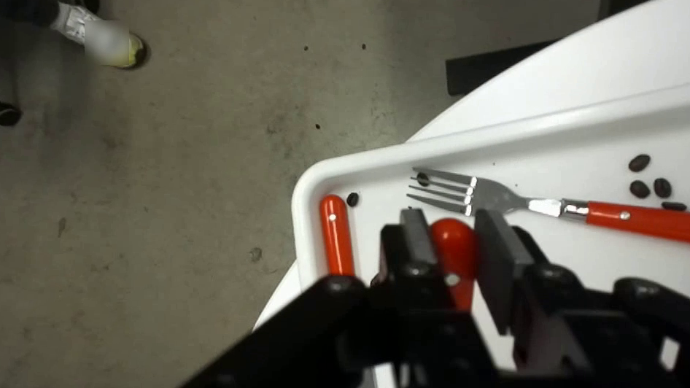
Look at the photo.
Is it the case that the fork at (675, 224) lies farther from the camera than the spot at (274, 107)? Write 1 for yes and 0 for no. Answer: 0
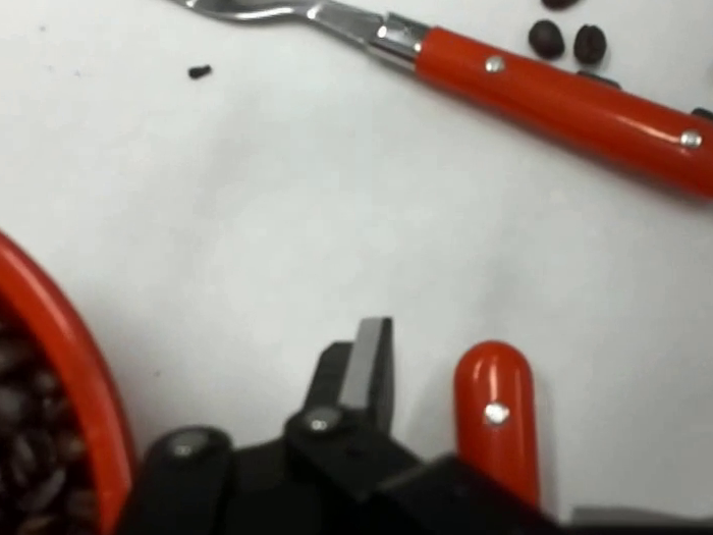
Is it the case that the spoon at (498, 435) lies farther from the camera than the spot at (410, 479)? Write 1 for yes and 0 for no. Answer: 1
